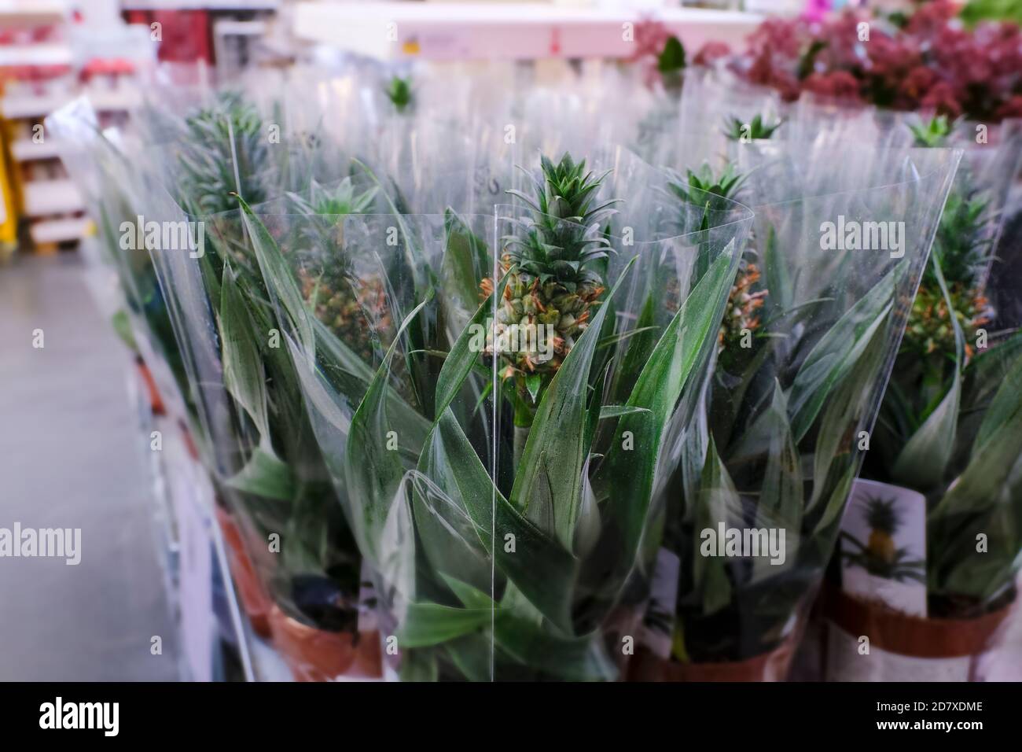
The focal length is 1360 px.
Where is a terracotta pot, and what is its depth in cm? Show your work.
Position in the image: (913, 627)
Endpoints: (825, 611), (992, 639)
Size in the image = √((992 − 825)² + (639 − 611)²) = 169 px
Actual size ≈ 13.0 cm
Distance = focal length × actual size / size in the image = 1360 × 13.0 / 169 = 104.6 cm
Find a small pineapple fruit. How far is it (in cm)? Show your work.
Position in the image: (550, 275)
Endpoints: (521, 402), (579, 163)
Size in the image = √((579 − 521)² + (402 − 163)²) = 246 px
Actual size ≈ 15.3 cm
Distance = focal length × actual size / size in the image = 1360 × 15.3 / 246 = 84.6 cm
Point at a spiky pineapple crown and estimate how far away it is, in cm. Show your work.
Position in the image: (562, 226)
Endpoints: (556, 282), (571, 156)
Size in the image = √((571 − 556)² + (282 − 156)²) = 127 px
Actual size ≈ 7.9 cm
Distance = focal length × actual size / size in the image = 1360 × 7.9 / 127 = 84.6 cm
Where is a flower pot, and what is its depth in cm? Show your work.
Position in the image: (715, 670)
Endpoints: (629, 674), (790, 664)
Size in the image = √((790 − 629)² + (674 − 664)²) = 161 px
Actual size ≈ 12.0 cm
Distance = focal length × actual size / size in the image = 1360 × 12.0 / 161 = 101.4 cm
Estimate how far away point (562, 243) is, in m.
0.842
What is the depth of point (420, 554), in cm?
93.3
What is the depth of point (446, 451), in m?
0.884
